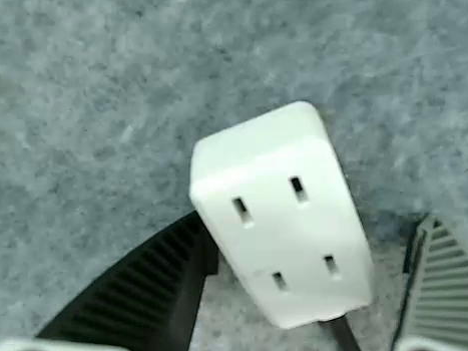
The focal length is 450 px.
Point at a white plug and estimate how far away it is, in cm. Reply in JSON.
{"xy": [272, 197], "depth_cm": 9.2}
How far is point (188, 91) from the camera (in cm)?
10.2
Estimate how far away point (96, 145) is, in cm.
10.9
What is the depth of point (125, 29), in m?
0.097
